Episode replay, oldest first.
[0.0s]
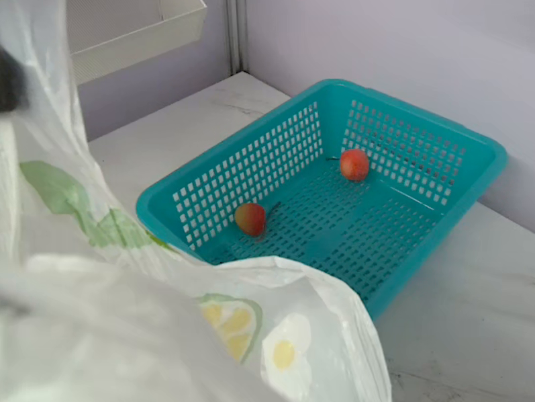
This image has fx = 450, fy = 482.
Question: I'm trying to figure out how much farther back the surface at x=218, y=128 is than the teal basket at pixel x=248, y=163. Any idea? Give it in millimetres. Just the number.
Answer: 184

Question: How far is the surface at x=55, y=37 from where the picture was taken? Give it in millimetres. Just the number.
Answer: 124

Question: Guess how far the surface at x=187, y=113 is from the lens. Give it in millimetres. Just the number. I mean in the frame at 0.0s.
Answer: 787

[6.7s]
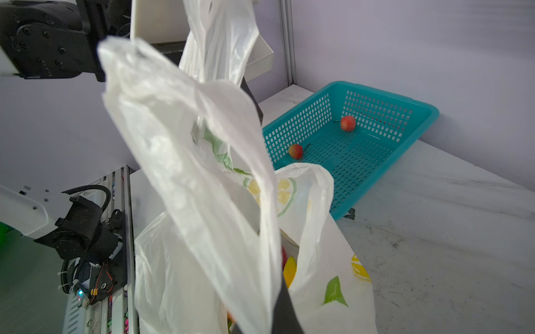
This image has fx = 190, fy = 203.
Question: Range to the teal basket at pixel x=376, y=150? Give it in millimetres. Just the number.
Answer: 473

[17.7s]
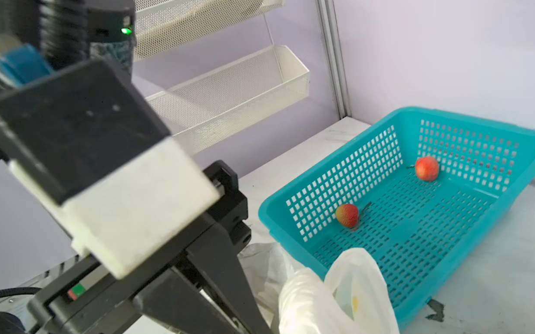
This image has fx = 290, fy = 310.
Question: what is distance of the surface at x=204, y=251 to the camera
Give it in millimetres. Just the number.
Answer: 145

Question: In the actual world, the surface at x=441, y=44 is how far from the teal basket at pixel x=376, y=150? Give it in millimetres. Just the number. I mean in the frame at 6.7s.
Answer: 227

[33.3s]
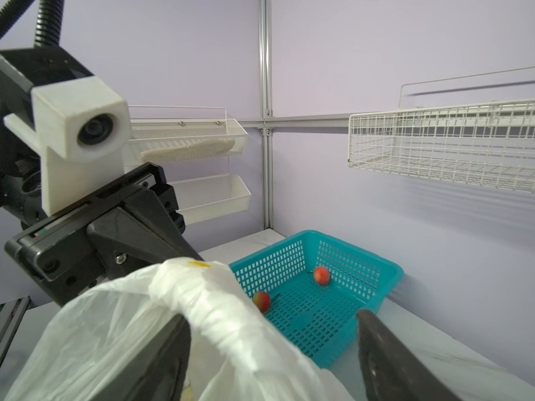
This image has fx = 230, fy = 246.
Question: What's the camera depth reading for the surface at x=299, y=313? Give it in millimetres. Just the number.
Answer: 497

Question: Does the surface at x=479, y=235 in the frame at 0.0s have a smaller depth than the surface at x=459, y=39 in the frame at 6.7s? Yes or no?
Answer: No

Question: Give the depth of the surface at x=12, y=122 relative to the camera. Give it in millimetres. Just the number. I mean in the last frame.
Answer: 106

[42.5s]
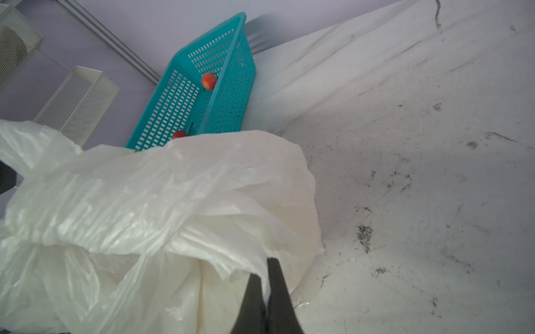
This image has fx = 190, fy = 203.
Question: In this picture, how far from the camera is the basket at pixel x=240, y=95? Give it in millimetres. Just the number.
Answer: 391

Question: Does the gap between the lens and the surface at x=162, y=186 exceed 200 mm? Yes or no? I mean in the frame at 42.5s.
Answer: No

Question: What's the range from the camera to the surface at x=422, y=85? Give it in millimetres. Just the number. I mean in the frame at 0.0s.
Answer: 626

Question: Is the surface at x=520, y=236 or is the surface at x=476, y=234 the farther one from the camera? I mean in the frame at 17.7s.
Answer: surface at x=520, y=236

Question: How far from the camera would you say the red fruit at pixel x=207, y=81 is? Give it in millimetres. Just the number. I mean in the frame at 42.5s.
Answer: 500

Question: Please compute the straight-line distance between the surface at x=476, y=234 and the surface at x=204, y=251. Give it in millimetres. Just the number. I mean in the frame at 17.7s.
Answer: 271

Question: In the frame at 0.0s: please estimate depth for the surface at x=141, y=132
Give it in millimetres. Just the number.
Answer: 749

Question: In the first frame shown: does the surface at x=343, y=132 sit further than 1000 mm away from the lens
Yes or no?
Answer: No

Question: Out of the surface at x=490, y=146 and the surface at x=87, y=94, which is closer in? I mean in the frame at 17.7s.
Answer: surface at x=87, y=94

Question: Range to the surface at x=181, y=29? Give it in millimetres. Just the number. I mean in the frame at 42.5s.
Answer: 539

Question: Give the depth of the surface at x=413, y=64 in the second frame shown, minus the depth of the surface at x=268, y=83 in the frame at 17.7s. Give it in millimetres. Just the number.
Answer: -278

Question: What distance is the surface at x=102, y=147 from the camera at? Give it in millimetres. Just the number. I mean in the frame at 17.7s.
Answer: 75

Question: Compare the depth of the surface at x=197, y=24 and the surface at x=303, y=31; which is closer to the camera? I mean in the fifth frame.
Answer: surface at x=303, y=31

